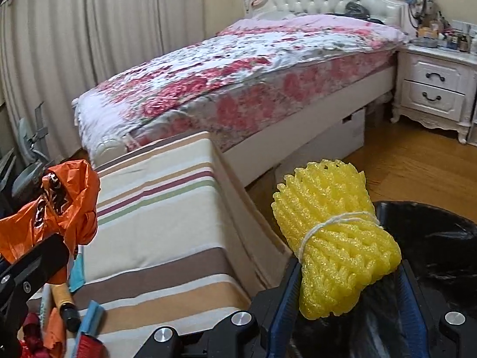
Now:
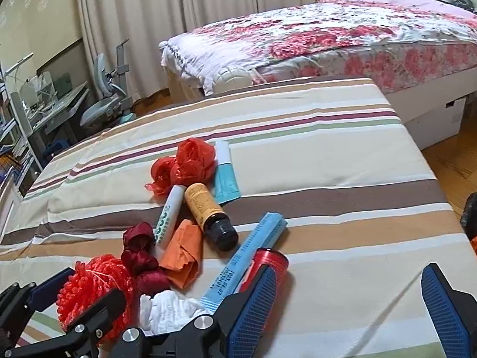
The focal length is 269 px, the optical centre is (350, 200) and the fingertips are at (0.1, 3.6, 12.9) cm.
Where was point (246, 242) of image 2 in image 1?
[81, 326]
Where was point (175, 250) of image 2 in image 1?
[49, 333]
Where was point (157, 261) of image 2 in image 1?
[42, 342]
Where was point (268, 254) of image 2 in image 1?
[84, 337]
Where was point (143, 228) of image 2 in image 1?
[31, 318]
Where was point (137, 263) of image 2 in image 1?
[31, 344]
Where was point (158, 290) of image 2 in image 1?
out of view
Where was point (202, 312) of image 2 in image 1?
out of view
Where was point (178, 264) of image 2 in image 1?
[50, 345]
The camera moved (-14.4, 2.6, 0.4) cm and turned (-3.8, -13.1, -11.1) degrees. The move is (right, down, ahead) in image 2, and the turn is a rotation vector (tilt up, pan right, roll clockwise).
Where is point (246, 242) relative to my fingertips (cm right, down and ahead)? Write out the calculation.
In image 1: (81, 326)
Lens distortion: too large to triangulate
Depth ≈ 17.5 cm
Right of the camera ≈ -7.2 cm
Down from the camera ≈ 2.8 cm
From the fingertips = (right, down, depth) − fingertips = (-7.2, 2.8, 17.5) − (0.1, 3.6, 12.9) = (-7.3, -0.8, 4.6) cm
Between the fingers? no
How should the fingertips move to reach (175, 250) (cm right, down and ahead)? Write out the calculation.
In image 1: (49, 333)
Lens distortion: too large to triangulate
Depth ≈ 16.4 cm
Right of the camera ≈ -12.8 cm
Down from the camera ≈ 3.6 cm
From the fingertips = (right, down, depth) − fingertips = (-12.8, 3.6, 16.4) − (0.1, 3.6, 12.9) = (-12.9, 0.0, 3.5) cm
Between the fingers? no
